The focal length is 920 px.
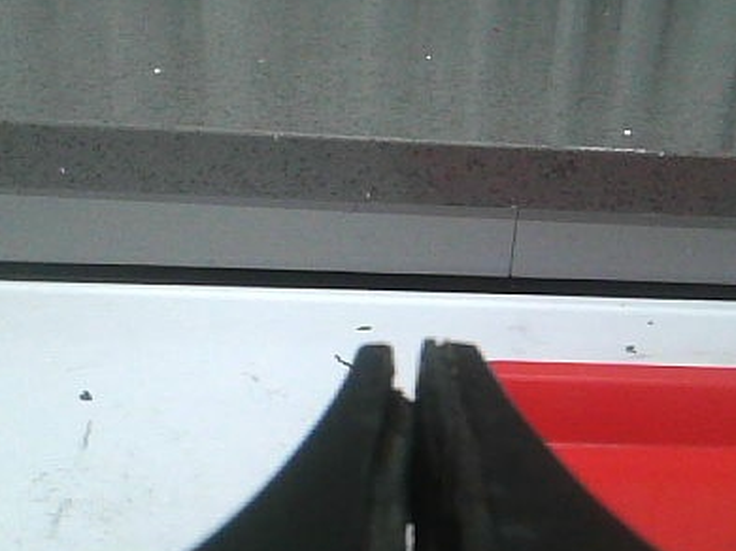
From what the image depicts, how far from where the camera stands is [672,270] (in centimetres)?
56.3

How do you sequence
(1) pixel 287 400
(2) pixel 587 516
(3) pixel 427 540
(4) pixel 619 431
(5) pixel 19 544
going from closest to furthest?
(2) pixel 587 516, (3) pixel 427 540, (5) pixel 19 544, (4) pixel 619 431, (1) pixel 287 400

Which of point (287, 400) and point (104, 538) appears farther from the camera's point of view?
point (287, 400)

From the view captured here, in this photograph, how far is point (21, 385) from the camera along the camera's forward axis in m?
0.457

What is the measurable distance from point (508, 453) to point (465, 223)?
457 mm

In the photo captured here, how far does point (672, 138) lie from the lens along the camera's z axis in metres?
0.537

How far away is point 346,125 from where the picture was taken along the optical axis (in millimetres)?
528

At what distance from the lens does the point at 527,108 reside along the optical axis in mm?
577

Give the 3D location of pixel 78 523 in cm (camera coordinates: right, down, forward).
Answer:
(-11.1, 9.5, 37.7)

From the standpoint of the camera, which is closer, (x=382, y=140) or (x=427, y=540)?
(x=427, y=540)

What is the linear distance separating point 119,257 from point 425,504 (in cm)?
47.6

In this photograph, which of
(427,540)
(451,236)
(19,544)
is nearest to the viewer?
(427,540)

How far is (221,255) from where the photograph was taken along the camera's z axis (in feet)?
1.819

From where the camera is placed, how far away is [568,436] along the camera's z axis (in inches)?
16.68

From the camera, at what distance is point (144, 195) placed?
0.530 meters

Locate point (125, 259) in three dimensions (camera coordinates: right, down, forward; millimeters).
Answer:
(-142, -10, 555)

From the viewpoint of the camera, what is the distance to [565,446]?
0.423 m

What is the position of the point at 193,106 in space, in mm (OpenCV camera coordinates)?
(-103, -99, 545)

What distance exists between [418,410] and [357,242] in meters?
0.435

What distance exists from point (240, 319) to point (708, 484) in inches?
10.02

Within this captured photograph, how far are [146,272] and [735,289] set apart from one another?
0.361 metres

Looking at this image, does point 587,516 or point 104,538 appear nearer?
point 587,516

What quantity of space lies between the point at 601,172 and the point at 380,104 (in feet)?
0.469
